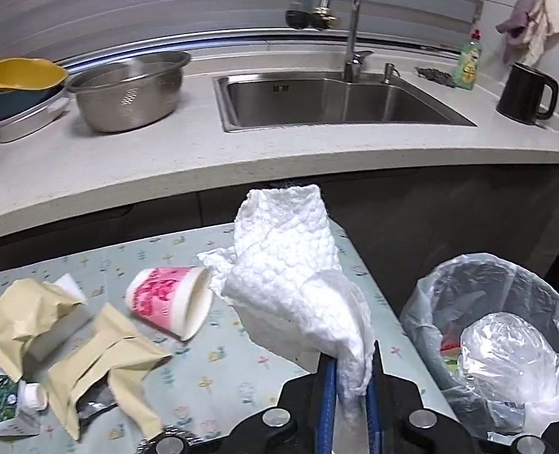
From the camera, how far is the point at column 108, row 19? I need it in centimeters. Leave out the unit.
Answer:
79.9
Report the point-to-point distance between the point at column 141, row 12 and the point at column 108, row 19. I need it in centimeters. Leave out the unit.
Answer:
10.1
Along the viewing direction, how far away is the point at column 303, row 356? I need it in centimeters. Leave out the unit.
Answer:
10.8
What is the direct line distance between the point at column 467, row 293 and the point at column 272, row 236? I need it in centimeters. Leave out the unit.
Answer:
47.2
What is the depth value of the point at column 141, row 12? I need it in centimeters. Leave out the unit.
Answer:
81.9
